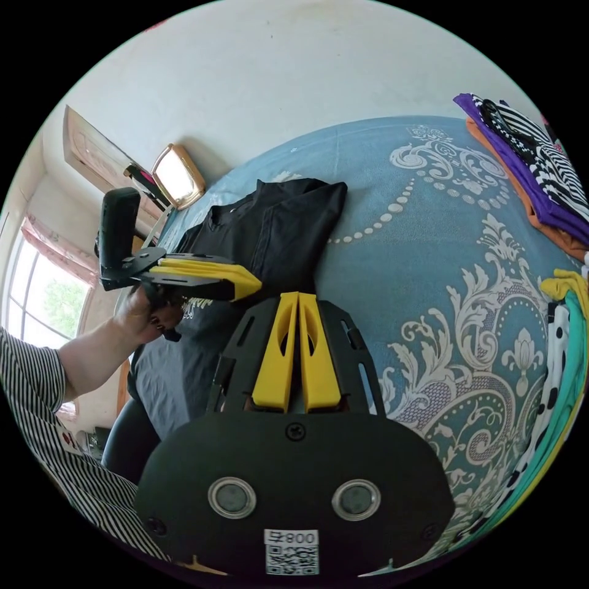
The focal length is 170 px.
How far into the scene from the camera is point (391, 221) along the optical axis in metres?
0.205

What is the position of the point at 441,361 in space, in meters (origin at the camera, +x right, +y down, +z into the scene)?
(0.138, 0.058, 0.122)

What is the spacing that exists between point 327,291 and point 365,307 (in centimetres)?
5.2

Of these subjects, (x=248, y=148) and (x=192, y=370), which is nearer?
(x=192, y=370)

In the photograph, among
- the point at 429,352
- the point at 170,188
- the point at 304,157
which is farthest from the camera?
the point at 170,188

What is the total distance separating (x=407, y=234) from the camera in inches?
7.32

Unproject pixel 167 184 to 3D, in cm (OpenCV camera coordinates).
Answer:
(-88.7, -78.9, 83.2)

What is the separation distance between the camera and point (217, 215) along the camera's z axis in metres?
0.505

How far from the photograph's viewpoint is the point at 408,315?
0.508ft

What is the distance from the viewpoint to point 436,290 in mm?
147

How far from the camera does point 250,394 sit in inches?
2.41

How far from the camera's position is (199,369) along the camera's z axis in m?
0.252

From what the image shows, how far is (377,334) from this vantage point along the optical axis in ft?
0.540

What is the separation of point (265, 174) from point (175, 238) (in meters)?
0.624

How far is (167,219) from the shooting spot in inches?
40.22

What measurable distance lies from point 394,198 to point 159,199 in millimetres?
1700

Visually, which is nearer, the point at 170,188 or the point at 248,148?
the point at 248,148

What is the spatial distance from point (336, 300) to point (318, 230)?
0.367 ft

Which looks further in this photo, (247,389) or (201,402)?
(201,402)

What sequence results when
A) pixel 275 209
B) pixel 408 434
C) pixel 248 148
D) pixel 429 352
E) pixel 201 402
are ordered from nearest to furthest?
pixel 408 434 < pixel 429 352 < pixel 201 402 < pixel 275 209 < pixel 248 148

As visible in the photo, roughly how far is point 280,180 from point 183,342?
1.529ft

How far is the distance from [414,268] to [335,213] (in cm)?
15.0

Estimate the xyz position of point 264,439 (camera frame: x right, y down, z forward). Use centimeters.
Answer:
(-1.0, 4.3, 4.2)
